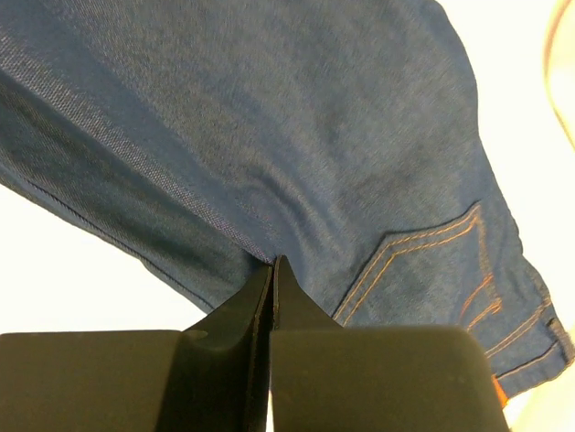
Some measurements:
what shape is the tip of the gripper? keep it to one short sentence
it tapers to a point, like a triangle.

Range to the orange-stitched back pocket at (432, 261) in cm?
20.8

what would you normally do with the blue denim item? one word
wear

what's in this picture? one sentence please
a dark gripper is at a pair of blue denim jeans with orange stitching, laid on a bright white surface.

